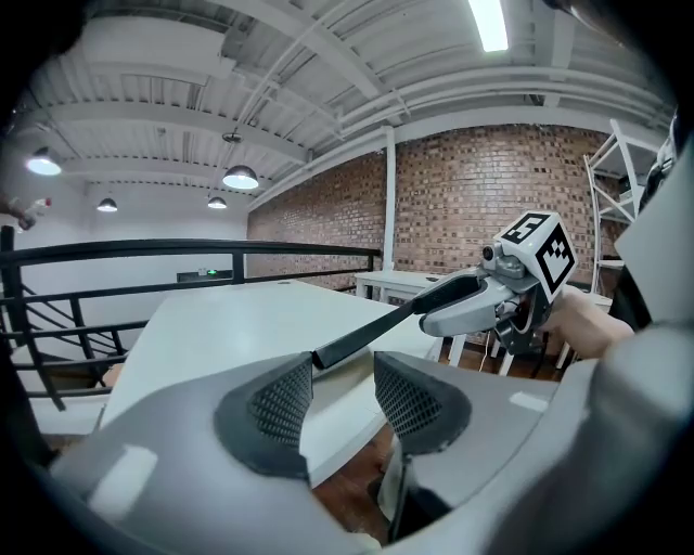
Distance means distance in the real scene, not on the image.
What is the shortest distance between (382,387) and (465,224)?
1867 mm

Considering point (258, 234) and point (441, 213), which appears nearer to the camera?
point (441, 213)

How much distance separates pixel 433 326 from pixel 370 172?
2.489 m

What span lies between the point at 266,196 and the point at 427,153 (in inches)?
166.00

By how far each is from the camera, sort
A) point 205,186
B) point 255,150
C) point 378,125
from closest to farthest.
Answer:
point 378,125 → point 255,150 → point 205,186

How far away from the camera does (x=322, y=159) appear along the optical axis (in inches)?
97.88

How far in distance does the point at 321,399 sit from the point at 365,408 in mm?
50

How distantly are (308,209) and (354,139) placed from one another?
150.5 centimetres

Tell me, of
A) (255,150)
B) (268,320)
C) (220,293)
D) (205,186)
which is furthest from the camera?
(205,186)

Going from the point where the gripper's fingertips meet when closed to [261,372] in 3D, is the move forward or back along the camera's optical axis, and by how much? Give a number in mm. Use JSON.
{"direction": "back", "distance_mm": 34}

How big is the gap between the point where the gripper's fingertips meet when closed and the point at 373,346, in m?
0.187

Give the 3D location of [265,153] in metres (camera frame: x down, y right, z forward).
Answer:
(-2.532, -1.727, 2.764)

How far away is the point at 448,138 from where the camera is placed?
1.383m

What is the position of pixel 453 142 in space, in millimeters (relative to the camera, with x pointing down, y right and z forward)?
(-1486, 1201, 1355)

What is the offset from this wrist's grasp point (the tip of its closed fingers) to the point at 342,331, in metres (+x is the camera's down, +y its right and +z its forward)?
(0.068, -0.019, 0.222)

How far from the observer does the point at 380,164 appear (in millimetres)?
2006

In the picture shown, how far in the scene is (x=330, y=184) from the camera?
262.3cm

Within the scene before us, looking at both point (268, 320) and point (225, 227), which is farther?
point (225, 227)

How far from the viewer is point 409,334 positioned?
12.52 inches

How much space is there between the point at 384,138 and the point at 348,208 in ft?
3.787

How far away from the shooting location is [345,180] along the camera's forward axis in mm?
2415

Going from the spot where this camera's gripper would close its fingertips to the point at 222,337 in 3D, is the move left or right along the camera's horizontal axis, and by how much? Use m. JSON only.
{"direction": "left", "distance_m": 0.245}

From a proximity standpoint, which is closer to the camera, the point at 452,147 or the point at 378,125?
the point at 452,147

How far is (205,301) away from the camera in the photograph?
43.6 cm

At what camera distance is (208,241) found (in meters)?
0.703

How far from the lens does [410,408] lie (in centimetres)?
7.2

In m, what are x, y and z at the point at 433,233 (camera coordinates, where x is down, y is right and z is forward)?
(-0.441, 0.940, 1.650)
